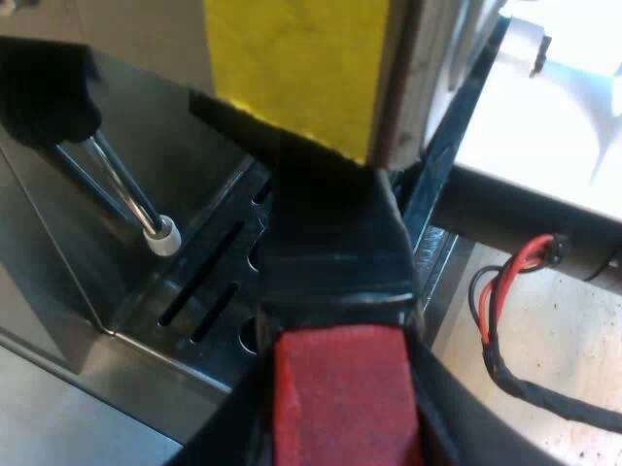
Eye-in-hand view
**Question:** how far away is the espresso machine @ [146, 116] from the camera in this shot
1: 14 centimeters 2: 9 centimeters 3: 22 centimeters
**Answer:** 3

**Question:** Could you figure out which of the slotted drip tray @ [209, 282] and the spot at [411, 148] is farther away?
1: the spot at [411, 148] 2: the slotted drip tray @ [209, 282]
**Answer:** 2

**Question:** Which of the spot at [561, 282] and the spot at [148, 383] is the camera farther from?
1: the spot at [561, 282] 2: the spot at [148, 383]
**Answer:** 1

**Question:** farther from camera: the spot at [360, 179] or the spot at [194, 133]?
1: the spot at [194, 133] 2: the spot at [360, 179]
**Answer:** 1

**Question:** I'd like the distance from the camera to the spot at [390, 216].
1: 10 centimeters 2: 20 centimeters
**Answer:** 1

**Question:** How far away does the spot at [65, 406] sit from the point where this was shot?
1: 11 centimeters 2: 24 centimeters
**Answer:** 2

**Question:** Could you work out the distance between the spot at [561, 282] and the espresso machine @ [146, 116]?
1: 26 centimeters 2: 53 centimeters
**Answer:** 1

